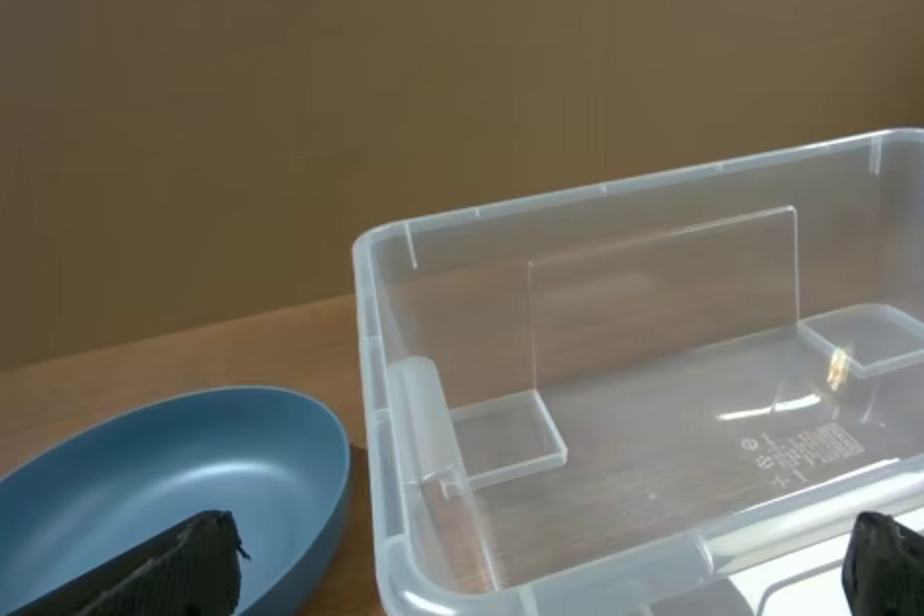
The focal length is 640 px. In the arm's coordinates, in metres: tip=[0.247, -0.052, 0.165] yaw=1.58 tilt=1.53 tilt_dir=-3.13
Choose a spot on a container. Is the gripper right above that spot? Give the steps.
Container: at (710, 355)
Going straight down, the gripper lands: below the picture
Offset right in the picture: about 0.101 m
Offset up in the picture: about 0.316 m
Picture right, in the arm's axes = (cos(yaw), sin(yaw)) = (cos(1.58), sin(1.58)) = (-0.009, 1.000)
Picture up, in the arm's axes = (-sin(yaw), cos(yaw)) = (-1.000, -0.009)
Move = offset right * picture right + offset up * picture up = 0.101 * (-0.009, 1.000) + 0.316 * (-1.000, -0.009) = (-0.317, 0.098) m
Goal = tip + move = (0.247, -0.052) + (-0.317, 0.098) = (-0.070, 0.046) m
Length of the move = sqrt((-0.317)^2 + 0.098^2) = 0.332 m
Lined up (within 0.02 m)? 0.332 >= 0.02, so no
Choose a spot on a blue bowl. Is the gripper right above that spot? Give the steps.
Blue bowl: at (238, 451)
Going straight down, the gripper lands: below the picture
Offset right in the picture: about -0.207 m
Offset up in the picture: about 0.237 m
Picture right, in the arm's axes = (cos(yaw), sin(yaw)) = (cos(1.58), sin(1.58)) = (-0.009, 1.000)
Picture up, in the arm's axes = (-sin(yaw), cos(yaw)) = (-1.000, -0.009)
Move = offset right * picture right + offset up * picture up = -0.207 * (-0.009, 1.000) + 0.237 * (-1.000, -0.009) = (-0.235, -0.209) m
Goal = tip + move = (0.247, -0.052) + (-0.235, -0.209) = (0.012, -0.261) m
Length of the move = sqrt((-0.235)^2 + (-0.209)^2) = 0.314 m
Lined up (within 0.02 m)? 0.314 >= 0.02, so no
